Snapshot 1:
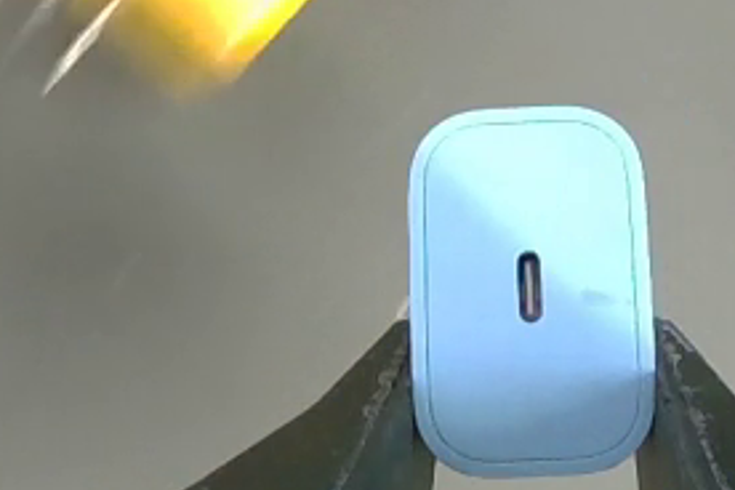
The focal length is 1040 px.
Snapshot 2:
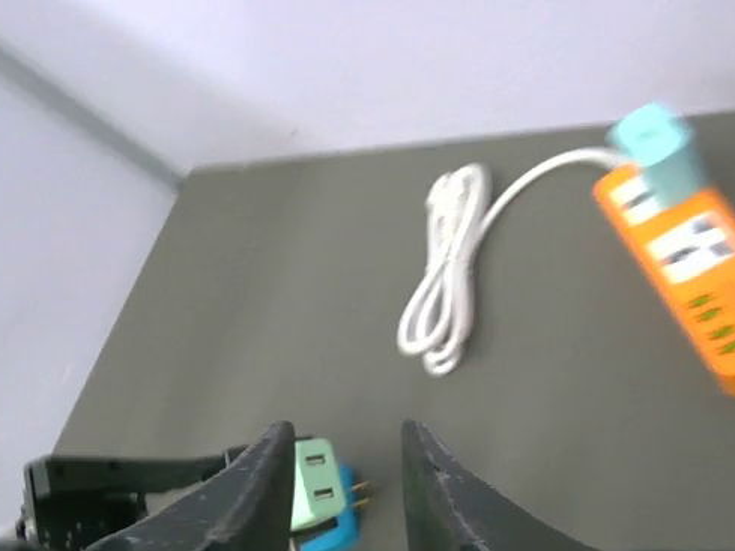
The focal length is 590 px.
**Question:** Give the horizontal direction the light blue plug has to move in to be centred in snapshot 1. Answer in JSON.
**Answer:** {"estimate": "left"}

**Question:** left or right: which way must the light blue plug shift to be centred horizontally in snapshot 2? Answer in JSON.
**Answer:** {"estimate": "left"}

